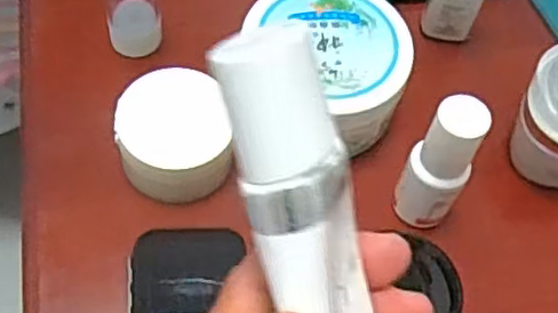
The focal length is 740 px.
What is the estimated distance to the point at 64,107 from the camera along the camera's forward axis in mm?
437

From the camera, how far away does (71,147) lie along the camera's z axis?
42.4 centimetres

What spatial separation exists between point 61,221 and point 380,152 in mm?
192

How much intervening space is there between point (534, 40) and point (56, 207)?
1.065ft

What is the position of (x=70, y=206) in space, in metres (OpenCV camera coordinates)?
(-0.116, 0.028, 0.406)

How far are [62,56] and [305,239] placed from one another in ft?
0.94

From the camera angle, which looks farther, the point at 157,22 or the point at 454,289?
the point at 157,22

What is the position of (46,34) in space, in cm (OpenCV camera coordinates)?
(-14.8, -7.7, 46.1)

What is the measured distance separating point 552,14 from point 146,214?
296 millimetres

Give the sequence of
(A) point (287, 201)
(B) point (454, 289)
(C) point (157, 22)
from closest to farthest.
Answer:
1. (A) point (287, 201)
2. (B) point (454, 289)
3. (C) point (157, 22)

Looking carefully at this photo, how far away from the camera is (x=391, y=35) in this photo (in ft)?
1.39

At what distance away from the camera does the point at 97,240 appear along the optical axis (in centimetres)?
40.0

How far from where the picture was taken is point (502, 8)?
1.700ft

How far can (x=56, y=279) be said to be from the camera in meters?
0.39

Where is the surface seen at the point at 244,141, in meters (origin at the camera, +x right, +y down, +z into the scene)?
(-0.010, -0.004, 0.215)

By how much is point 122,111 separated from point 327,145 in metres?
0.21

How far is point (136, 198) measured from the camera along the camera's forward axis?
0.42 meters

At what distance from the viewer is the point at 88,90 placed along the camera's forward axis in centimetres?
44.9

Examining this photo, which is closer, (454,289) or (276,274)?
(276,274)

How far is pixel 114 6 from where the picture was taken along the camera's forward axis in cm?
44.7

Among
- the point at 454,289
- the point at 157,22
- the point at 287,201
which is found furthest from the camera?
the point at 157,22
